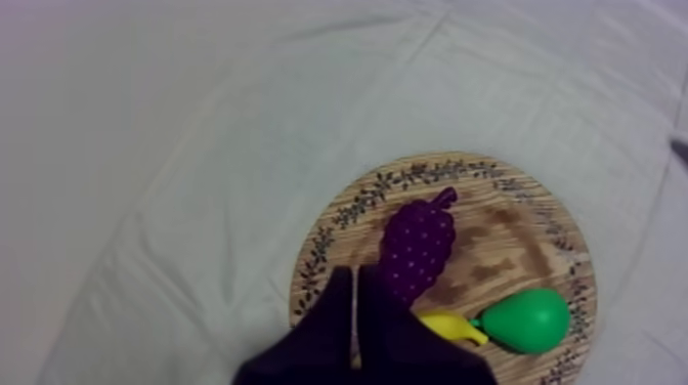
What distance separates the board near (532, 220) from the camera? Tell me briefly.
Answer:
Looks like 385 millimeters.
depth of the grapes near (418, 246)
Tell me briefly.
Answer:
360 millimeters, roughly.
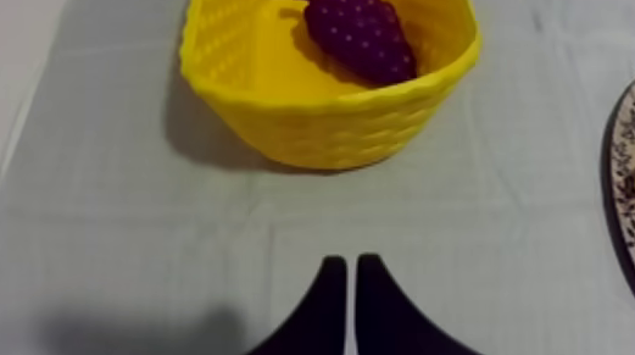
What distance separates the spot at pixel (143, 327) from the camera? Tell me briefly.
Answer:
Looks like 325 millimeters.
depth of the woven yellow basket near (332, 126)
Tell me briefly.
Answer:
284 millimeters, roughly.
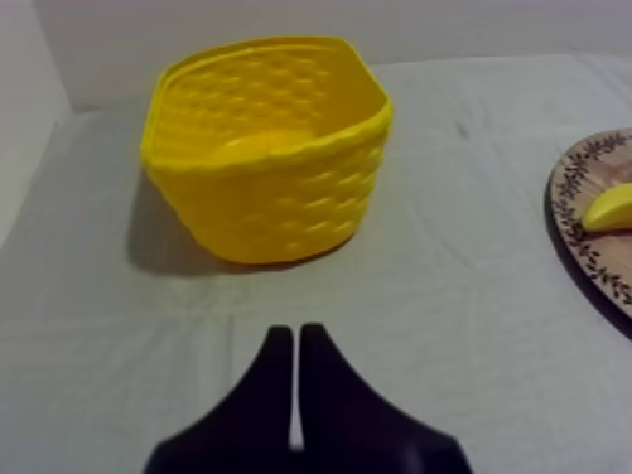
What distance separates the spot at pixel (476, 382) from the camera? Tell me briefly.
Answer:
Looks like 301 millimeters.
depth of the spot at pixel (544, 412)
Tell me briefly.
Answer:
276 millimeters, roughly.
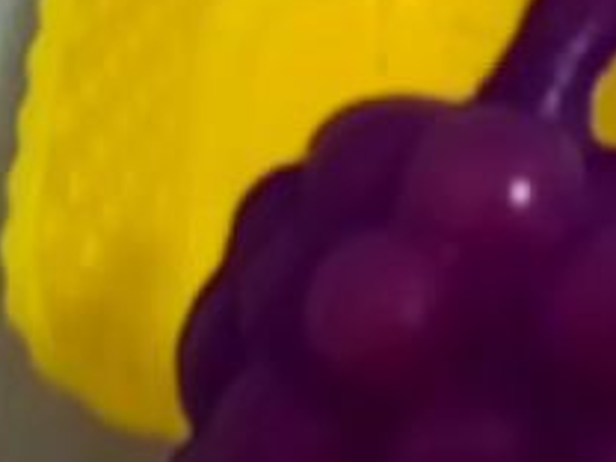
What distance separates the yellow basket near (108, 149) from the camera? Tell me briefly.
Answer:
Looks like 352 millimeters.
depth of the spot at pixel (179, 140)
Tell me briefly.
Answer:
405 millimeters, roughly.
